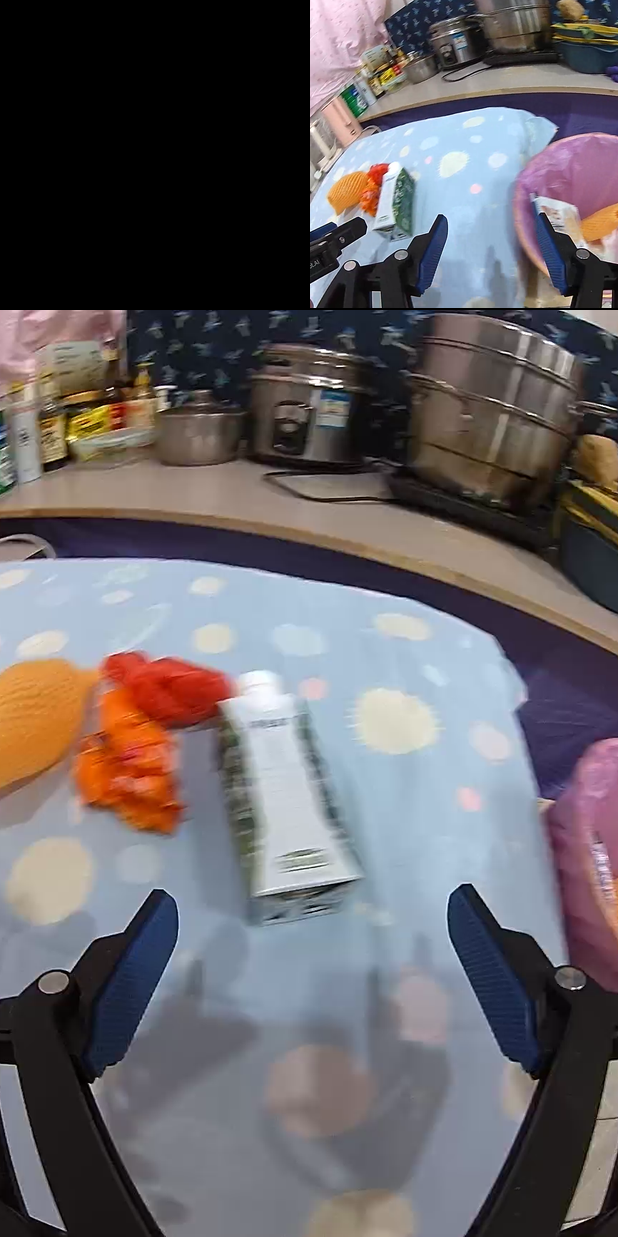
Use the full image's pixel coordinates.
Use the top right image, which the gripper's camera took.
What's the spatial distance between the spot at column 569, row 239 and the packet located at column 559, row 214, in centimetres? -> 17.8 centimetres.
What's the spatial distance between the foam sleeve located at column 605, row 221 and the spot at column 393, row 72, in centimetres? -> 124.0 centimetres.
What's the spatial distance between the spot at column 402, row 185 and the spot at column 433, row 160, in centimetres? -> 10.0 centimetres.
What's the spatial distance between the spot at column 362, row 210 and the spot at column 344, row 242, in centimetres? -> 24.5 centimetres.
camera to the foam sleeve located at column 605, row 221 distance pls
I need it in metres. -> 0.199 metres.
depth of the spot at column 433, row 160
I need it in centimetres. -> 37.3 centimetres.
